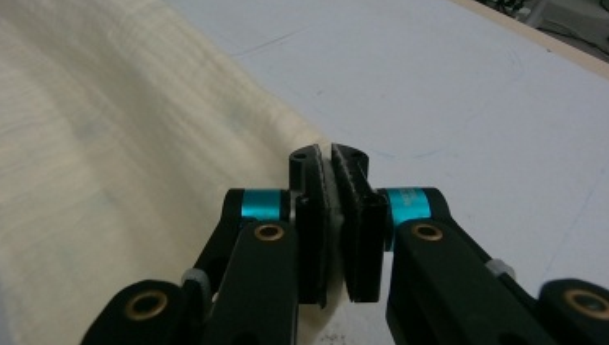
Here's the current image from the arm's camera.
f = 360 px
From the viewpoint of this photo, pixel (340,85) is 0.226 metres away.
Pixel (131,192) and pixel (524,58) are 0.289 metres apart.
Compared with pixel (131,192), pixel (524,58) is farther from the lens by 0.120 metres.
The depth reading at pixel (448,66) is 0.255 metres.
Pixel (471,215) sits 0.177 metres from the camera.
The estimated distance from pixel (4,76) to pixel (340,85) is 0.198 metres.
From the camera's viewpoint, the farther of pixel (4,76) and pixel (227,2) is pixel (227,2).
